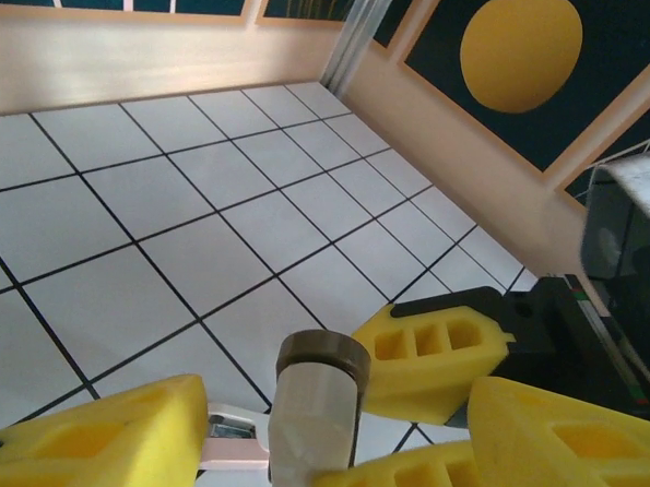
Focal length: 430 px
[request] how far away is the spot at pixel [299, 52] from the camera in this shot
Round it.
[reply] 73 cm
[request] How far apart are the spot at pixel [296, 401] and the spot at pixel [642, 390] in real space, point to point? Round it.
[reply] 10 cm
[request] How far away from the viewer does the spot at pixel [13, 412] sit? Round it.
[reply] 29 cm
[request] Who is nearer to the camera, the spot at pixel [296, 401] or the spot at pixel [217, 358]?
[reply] the spot at pixel [296, 401]
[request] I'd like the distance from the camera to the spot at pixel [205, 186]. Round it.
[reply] 50 cm
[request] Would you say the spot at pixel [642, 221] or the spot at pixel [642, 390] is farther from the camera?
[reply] the spot at pixel [642, 390]
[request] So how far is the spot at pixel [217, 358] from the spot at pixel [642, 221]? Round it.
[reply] 34 cm
